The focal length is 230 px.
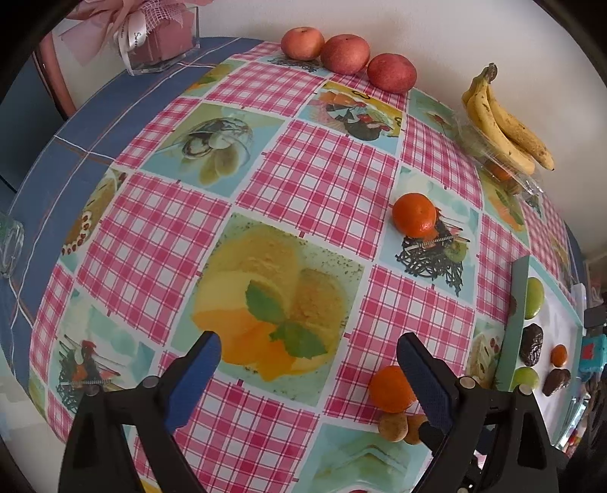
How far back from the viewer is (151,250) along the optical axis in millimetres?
157

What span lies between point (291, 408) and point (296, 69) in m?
0.402

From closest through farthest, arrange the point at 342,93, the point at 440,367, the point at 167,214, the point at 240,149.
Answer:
the point at 440,367 → the point at 167,214 → the point at 240,149 → the point at 342,93

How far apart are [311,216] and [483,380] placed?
0.784 feet

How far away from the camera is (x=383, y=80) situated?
0.250m

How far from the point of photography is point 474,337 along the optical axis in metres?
0.178

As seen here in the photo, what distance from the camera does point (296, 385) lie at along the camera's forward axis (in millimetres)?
147

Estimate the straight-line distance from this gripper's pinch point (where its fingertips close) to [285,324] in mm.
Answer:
32

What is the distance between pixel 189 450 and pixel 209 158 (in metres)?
0.248

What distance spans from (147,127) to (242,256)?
214mm

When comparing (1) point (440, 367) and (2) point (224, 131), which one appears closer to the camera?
(1) point (440, 367)

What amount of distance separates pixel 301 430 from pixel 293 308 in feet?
0.299

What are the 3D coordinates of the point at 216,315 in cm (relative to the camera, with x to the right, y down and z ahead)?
(-6.4, 3.4, 15.3)

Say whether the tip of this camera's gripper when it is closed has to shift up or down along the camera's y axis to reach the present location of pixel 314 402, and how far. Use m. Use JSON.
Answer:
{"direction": "down", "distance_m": 0.061}

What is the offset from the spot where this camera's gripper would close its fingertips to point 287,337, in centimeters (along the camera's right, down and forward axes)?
(-1.3, 1.4, 2.6)

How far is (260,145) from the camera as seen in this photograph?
0.654 ft

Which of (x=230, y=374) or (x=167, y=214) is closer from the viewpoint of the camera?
(x=230, y=374)

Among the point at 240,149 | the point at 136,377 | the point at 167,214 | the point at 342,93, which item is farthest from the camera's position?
the point at 342,93

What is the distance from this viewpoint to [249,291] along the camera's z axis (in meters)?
0.161

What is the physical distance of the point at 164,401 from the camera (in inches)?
2.26

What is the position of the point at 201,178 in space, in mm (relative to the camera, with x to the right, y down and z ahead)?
(-94, -79, 181)

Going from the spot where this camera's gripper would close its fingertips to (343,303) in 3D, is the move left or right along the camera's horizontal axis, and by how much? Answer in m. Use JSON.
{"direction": "right", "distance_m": 0.027}

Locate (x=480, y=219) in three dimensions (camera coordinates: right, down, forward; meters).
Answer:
(0.205, -0.056, 0.216)

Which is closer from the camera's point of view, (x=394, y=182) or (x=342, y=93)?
(x=394, y=182)

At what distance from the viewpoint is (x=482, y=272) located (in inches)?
7.89

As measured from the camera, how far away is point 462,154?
0.255 metres

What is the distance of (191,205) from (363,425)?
22.2 cm
